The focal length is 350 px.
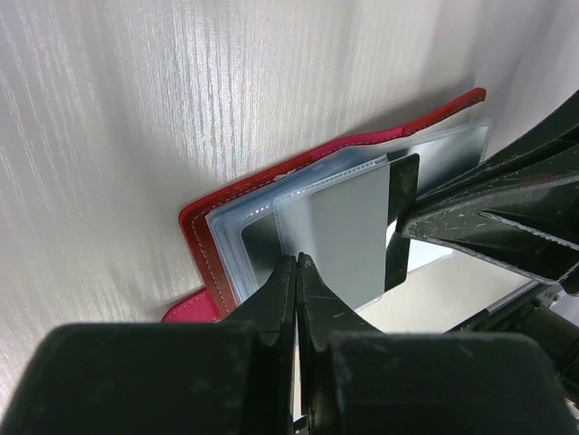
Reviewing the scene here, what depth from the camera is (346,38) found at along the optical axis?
12.9 cm

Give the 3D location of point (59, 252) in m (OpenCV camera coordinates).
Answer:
(-0.074, 0.011, 0.111)

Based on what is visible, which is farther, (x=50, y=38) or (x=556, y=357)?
(x=556, y=357)

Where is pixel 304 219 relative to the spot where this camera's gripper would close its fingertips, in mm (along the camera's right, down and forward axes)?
(3, -18, -5)

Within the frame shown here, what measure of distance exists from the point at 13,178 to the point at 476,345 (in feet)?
0.38

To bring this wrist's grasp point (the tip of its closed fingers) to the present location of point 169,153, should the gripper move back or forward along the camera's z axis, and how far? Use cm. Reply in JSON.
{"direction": "back", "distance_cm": 3.5}

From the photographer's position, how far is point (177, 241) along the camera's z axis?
0.13 metres

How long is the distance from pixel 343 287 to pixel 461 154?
0.09 m

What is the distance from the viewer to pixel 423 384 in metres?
0.03

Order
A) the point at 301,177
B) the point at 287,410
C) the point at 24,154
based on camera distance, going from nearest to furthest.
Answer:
1. the point at 287,410
2. the point at 24,154
3. the point at 301,177

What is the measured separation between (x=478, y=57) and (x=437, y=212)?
82 millimetres

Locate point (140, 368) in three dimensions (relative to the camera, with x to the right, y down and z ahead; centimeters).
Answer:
(-1.4, 1.4, 3.2)

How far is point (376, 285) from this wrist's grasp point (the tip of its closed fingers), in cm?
6.4

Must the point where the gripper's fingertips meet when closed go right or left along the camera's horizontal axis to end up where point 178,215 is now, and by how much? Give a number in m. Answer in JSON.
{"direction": "left", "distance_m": 0.042}

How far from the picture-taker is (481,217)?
0.537 ft

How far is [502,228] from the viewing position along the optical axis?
0.556 ft

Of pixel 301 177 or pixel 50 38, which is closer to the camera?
pixel 50 38

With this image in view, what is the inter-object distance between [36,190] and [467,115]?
0.20 m

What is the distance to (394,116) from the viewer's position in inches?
6.39

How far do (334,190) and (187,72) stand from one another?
0.07 m

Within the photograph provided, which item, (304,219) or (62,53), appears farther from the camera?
(304,219)

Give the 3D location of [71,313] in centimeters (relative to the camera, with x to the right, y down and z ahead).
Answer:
(-7.8, 3.3, 12.2)

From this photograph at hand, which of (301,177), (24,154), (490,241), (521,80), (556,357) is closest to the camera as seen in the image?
(24,154)

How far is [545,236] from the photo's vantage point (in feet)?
0.52

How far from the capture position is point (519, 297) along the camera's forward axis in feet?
1.37

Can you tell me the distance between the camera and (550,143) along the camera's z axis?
15.0 centimetres

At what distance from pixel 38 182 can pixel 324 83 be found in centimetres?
9.9
